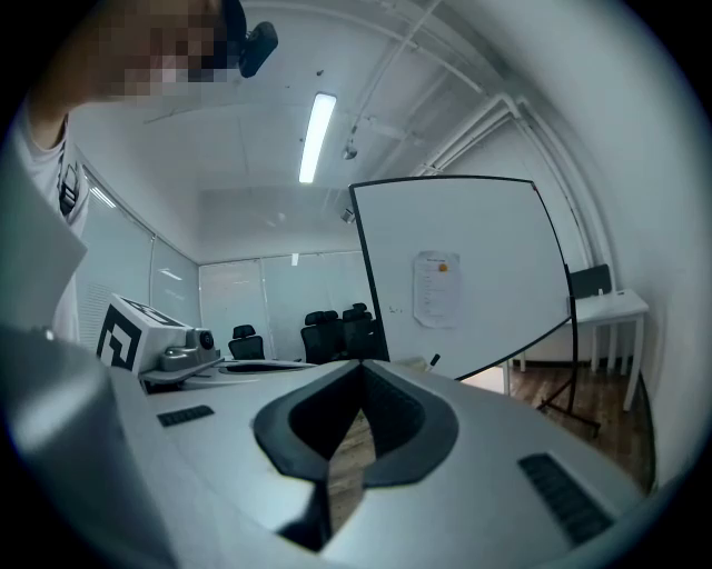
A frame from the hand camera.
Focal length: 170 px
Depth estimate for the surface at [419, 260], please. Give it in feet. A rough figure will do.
2
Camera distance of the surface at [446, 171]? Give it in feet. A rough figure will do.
7
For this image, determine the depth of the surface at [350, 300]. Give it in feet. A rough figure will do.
11
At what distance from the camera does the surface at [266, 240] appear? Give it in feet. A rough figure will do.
10
